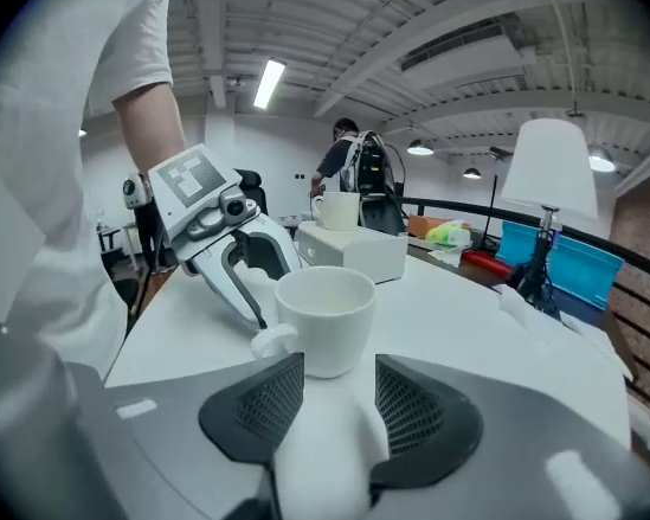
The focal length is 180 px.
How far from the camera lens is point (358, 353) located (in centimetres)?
13.3

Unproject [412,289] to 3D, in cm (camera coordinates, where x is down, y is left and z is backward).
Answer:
(5.2, -15.7, -29.7)

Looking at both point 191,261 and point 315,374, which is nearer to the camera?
point 315,374

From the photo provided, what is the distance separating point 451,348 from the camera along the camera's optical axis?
16.2 centimetres

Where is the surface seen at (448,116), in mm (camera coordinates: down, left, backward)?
(-2834, -2320, -2519)

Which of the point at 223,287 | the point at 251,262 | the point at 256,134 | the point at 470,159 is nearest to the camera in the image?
the point at 223,287

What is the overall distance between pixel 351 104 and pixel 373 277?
443.8 cm

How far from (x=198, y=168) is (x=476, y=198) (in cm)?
634.8

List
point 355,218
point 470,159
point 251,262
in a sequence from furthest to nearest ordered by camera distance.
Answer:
point 470,159 → point 355,218 → point 251,262

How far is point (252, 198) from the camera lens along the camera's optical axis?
1530mm

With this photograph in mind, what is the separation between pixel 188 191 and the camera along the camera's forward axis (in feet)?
0.481

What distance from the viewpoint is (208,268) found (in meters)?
0.159

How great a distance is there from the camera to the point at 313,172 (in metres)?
3.869

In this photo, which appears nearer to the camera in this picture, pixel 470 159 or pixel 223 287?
pixel 223 287

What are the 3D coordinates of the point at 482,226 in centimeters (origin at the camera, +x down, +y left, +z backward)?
(-82.0, -361.2, -327.2)

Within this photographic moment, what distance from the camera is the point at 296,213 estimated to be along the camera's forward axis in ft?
13.047

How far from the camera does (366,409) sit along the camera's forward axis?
11.3cm

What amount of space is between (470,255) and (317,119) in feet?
14.555

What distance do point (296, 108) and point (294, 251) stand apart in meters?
4.525

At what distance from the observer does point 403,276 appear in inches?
13.74

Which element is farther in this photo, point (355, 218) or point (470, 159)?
point (470, 159)

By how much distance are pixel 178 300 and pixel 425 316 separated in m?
0.388

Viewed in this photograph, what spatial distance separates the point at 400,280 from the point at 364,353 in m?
0.205
